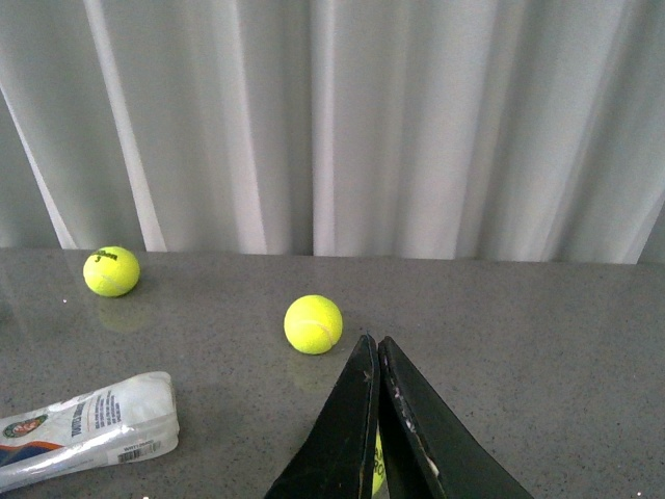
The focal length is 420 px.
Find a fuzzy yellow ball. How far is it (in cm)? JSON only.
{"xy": [313, 319], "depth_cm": 45.1}
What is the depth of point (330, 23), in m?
0.491
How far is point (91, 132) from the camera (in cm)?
60.9
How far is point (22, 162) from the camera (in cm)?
62.2
